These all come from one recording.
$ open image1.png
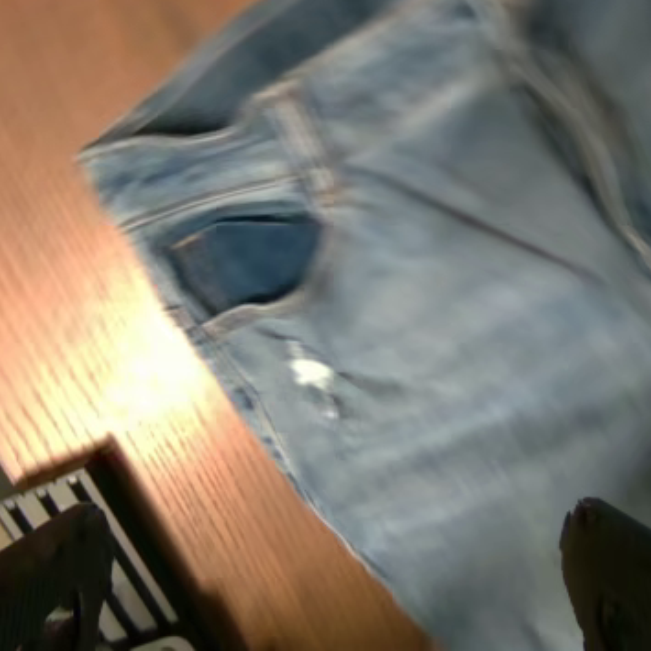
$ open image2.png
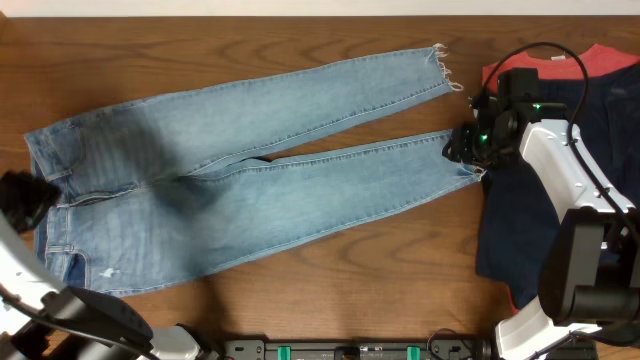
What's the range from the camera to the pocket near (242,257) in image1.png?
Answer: 28.5 cm
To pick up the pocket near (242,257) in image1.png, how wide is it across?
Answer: 4.8 cm
